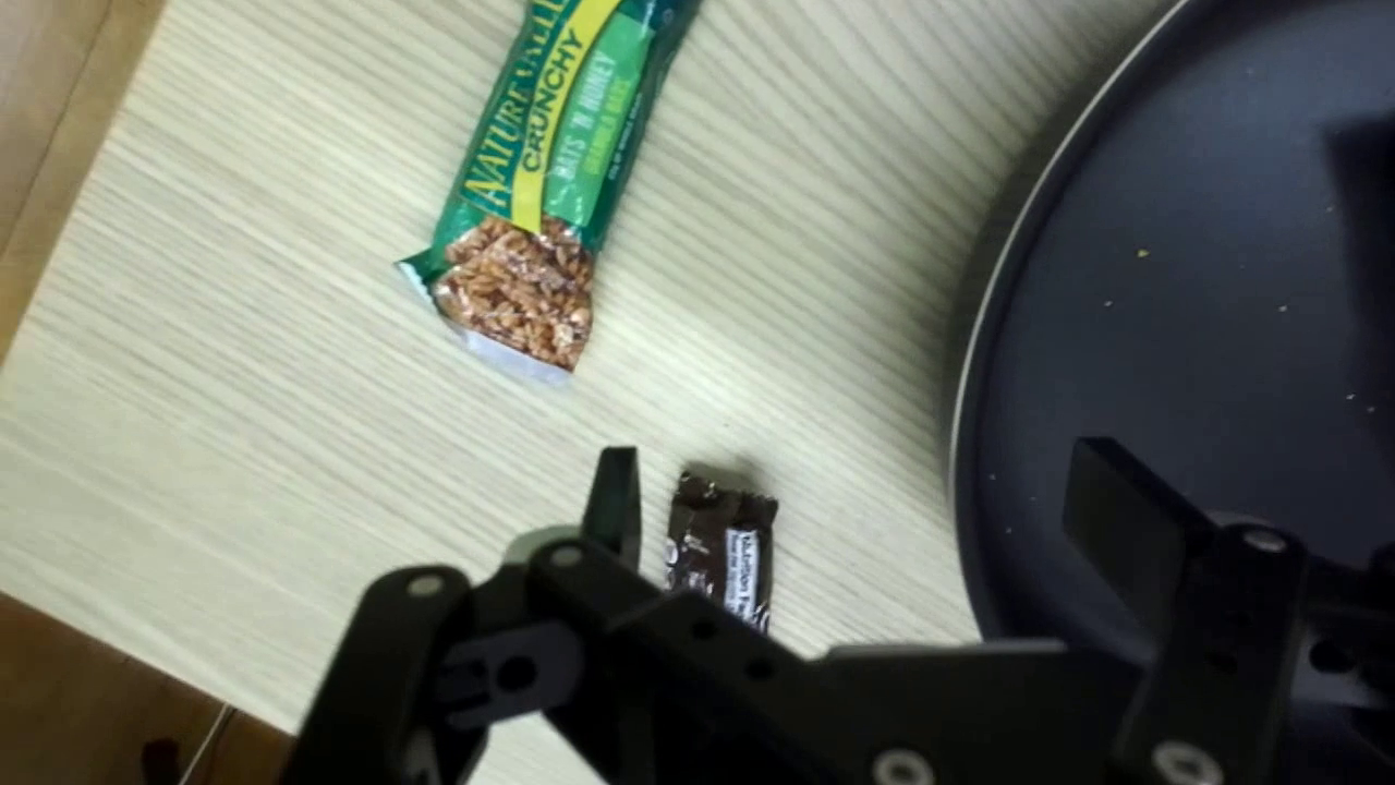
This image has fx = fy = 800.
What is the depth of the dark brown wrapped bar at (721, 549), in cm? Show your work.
Actual size ≈ 3.3 cm
Opposite edges: (667, 545), (771, 553)
Size in the image = √((771 − 667)² + (553 − 545)²) = 104 px
Depth = focal length × actual size ÷ size in the image = 800 × 3.3 ÷ 104 = 25.4 cm
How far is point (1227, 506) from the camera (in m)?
0.260
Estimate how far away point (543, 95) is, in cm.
19.9
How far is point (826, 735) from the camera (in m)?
0.073
